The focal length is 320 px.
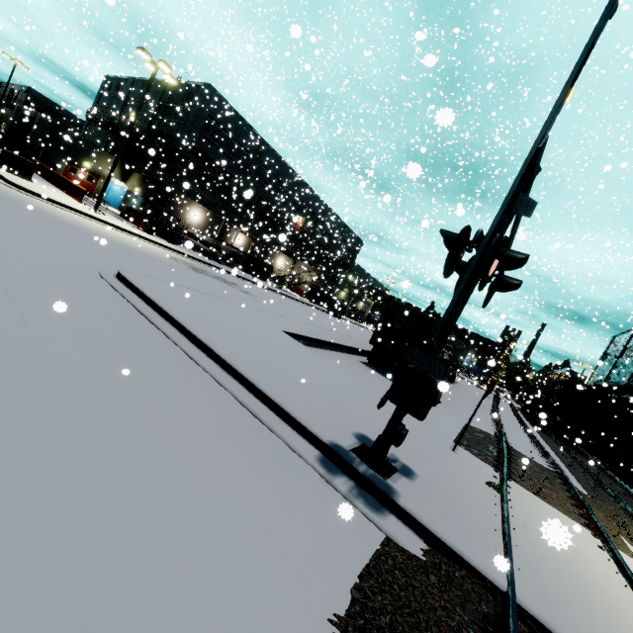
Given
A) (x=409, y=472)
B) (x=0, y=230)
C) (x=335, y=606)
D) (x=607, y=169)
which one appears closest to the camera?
(x=335, y=606)

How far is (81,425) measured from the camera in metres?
3.24

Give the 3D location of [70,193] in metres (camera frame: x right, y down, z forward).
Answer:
(-17.33, -8.68, 22.31)

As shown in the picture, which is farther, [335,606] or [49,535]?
[335,606]

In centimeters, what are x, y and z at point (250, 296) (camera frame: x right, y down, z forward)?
(-424, -131, 2039)

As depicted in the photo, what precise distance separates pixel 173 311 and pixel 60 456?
16.9 feet

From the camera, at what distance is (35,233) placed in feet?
31.0

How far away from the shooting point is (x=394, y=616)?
2795 millimetres

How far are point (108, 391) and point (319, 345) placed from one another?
1282 cm

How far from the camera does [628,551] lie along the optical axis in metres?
7.56

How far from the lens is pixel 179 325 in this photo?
23.5ft

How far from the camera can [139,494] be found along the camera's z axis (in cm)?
281

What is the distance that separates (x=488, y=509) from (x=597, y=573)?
1.91 m

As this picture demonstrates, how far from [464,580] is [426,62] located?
17.4 ft

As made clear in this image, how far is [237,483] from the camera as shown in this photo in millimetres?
3533

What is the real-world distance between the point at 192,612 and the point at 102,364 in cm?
347

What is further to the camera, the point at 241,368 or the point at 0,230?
the point at 0,230

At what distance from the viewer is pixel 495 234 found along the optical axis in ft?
13.8

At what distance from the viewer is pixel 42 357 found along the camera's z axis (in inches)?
156

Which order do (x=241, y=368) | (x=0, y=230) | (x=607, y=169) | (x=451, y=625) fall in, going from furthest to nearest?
(x=0, y=230) → (x=607, y=169) → (x=241, y=368) → (x=451, y=625)

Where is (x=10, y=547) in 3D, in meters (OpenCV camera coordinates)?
(-1.94, 1.46, 2.01)

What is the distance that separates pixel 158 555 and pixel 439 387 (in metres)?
3.16

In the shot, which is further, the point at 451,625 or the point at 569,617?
the point at 569,617
